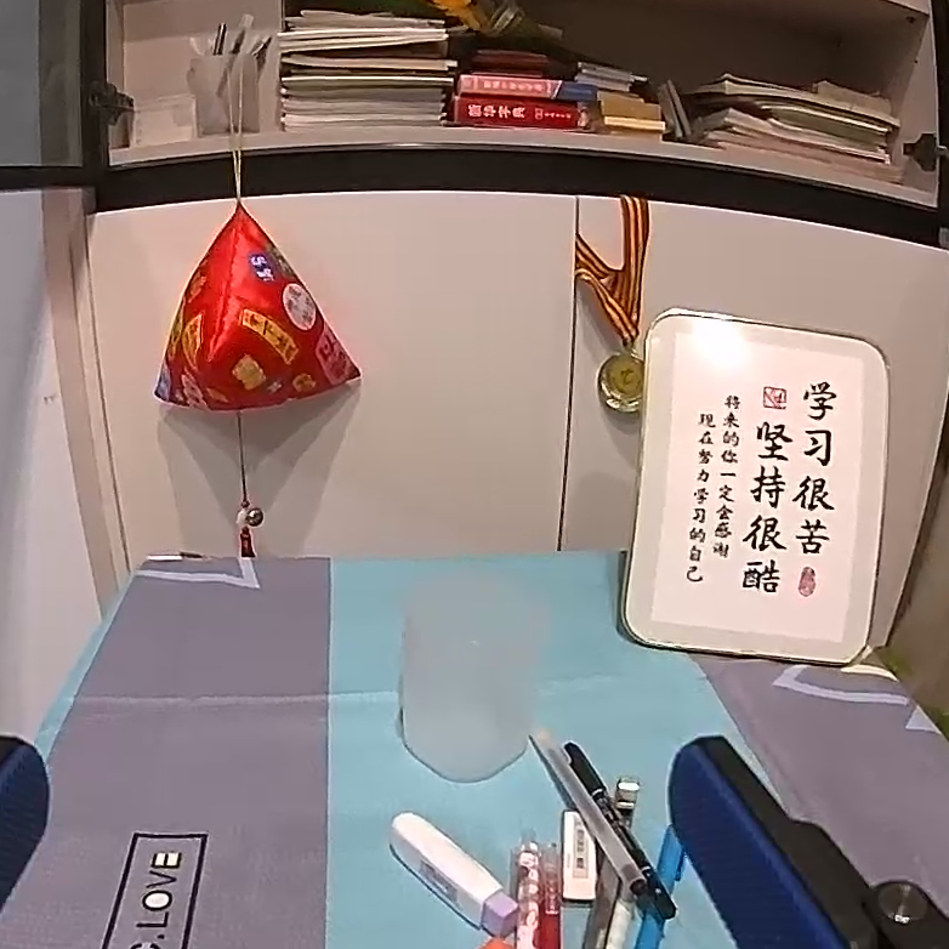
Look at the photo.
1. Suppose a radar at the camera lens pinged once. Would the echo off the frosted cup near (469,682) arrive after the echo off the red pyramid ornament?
no
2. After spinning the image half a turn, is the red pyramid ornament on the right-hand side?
yes
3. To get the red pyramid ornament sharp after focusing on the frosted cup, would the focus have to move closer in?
no
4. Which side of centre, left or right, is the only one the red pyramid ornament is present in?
left
